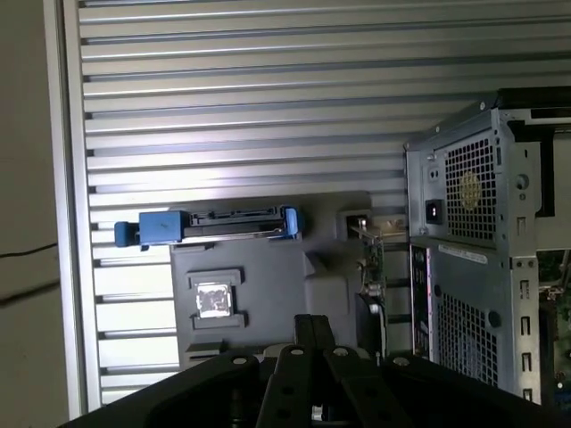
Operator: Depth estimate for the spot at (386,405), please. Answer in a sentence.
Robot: Relative to the camera, the spot at (386,405) sits at a depth of 8.1 cm.
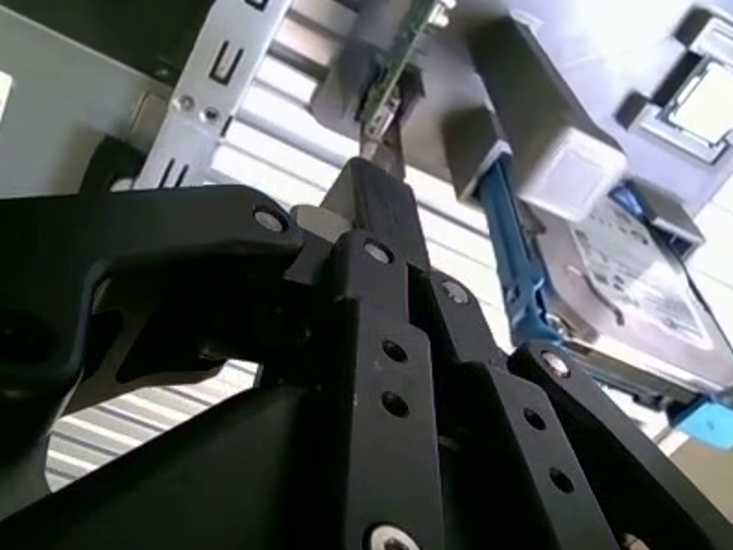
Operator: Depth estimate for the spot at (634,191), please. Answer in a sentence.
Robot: Relative to the camera, the spot at (634,191) sits at a depth of 38.4 cm.
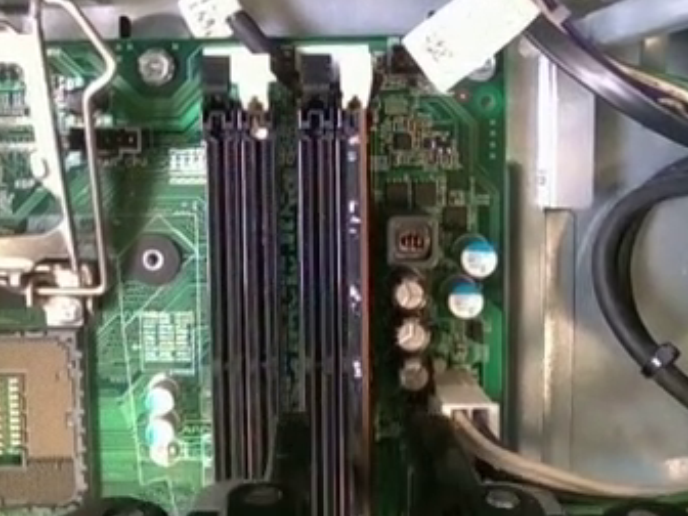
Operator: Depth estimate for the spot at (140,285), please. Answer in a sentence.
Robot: Relative to the camera, the spot at (140,285) sits at a depth of 18.5 cm.
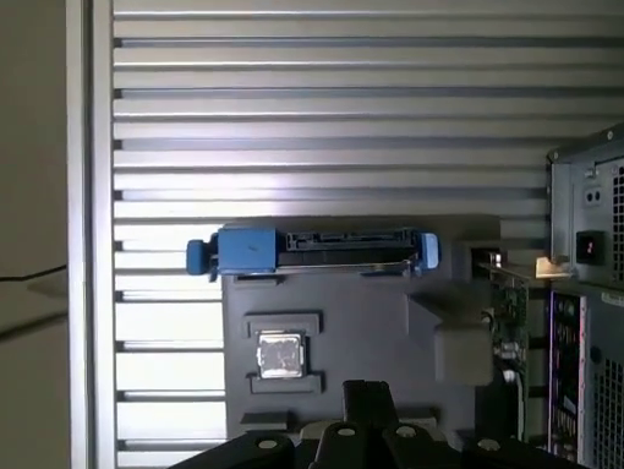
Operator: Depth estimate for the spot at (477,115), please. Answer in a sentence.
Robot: Relative to the camera, the spot at (477,115) sits at a depth of 37.5 cm.
